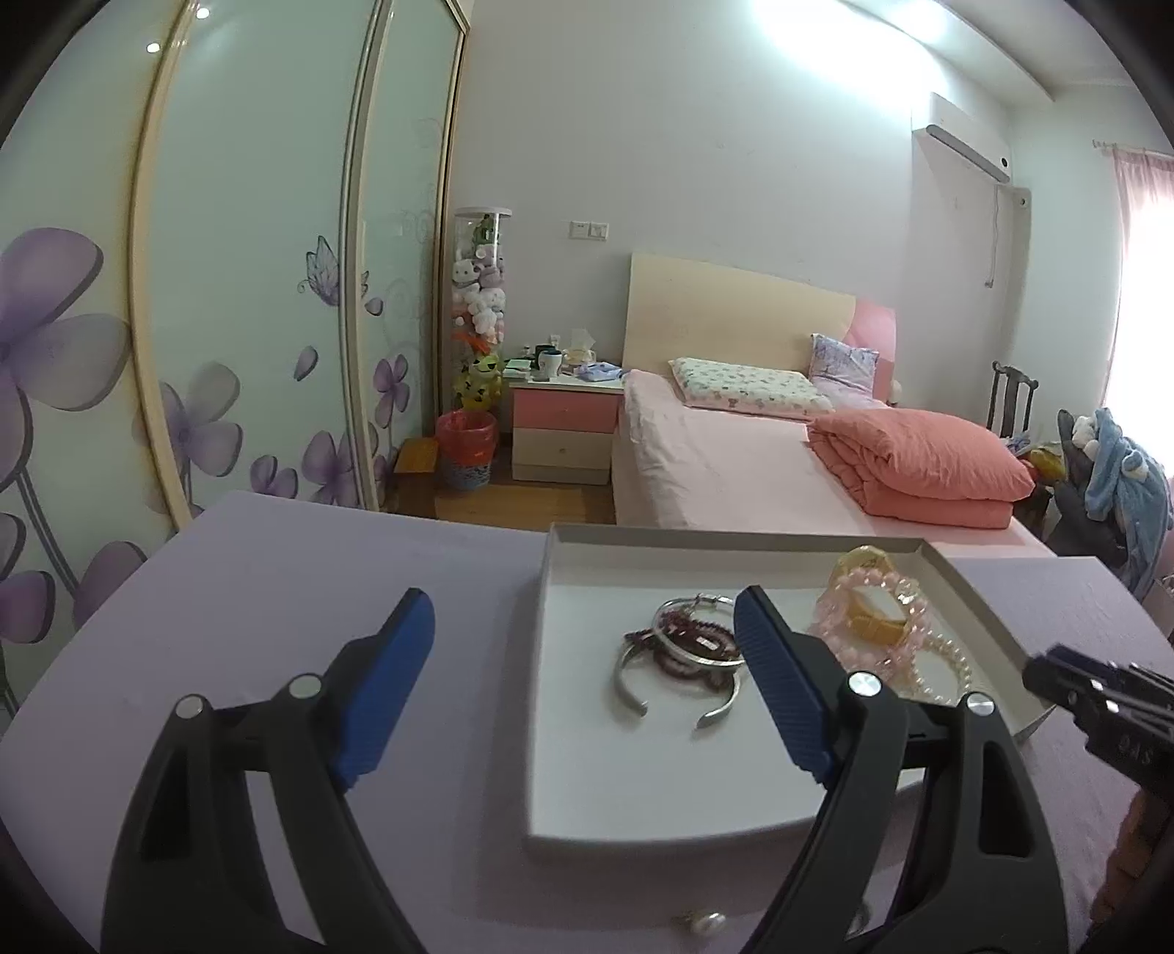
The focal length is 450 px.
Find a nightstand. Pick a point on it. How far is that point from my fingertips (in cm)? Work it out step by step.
Where the fingertips would meet: at (584, 596), depth: about 13.1 cm
Nightstand: at (564, 419), depth: about 187.2 cm
Ahead = object depth - fingertip depth = 187.2 - 13.1 = 174.1 cm
Right of the fingertips: about -8.5 cm
Down from the fingertips: about -28.4 cm
Distance = sqrt(ahead^2 + right^2 + down^2) = sqrt(174.1^2 + (-8.5)^2 + (-28.4)^2) = 176.6 cm
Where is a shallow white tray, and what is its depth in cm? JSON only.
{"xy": [613, 776], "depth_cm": 17.0}
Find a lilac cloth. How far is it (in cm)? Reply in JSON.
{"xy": [254, 597], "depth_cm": 23.7}
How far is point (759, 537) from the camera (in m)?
0.310
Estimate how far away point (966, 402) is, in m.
2.159
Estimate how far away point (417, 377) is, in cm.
184.8
